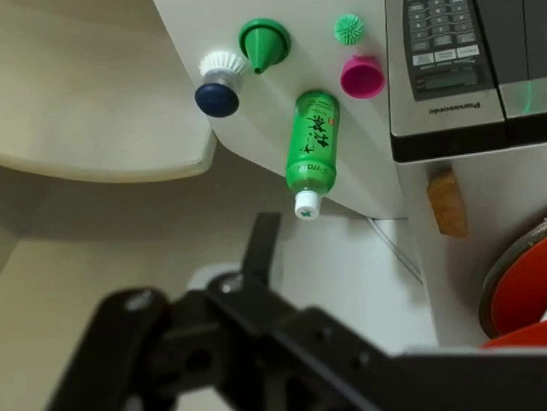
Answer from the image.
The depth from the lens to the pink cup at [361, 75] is 28 inches.
